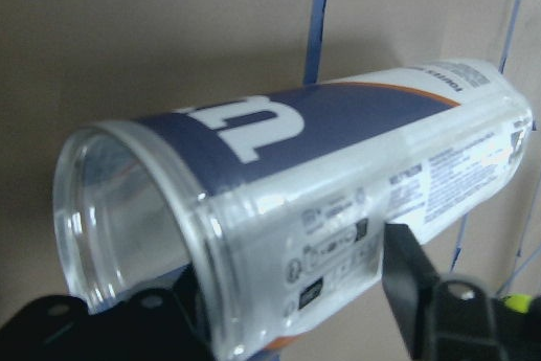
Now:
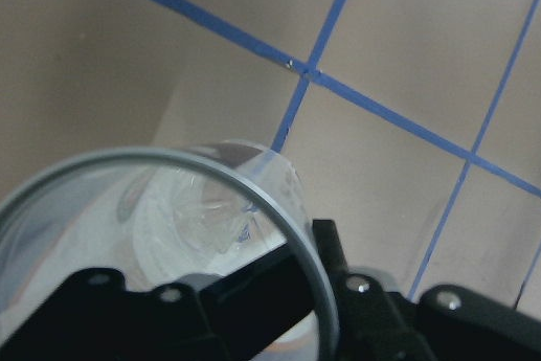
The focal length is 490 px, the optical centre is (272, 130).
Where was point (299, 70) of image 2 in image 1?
out of view
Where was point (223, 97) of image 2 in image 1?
out of view
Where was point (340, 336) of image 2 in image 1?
on the gripper
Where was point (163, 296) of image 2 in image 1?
on the gripper
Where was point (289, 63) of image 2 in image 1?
out of view
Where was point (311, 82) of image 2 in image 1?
out of view
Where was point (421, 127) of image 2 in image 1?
out of view
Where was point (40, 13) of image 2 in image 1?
out of view
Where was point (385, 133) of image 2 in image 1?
out of view
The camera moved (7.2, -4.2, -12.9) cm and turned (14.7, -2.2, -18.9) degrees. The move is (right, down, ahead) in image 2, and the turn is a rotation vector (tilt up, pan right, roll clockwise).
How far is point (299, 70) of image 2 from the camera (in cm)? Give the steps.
Match in image 1: out of view, so can't triangulate
Estimated depth ≈ 34.2 cm
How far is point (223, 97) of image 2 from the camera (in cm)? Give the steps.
Match in image 1: out of view, so can't triangulate
Estimated depth ≈ 31.2 cm
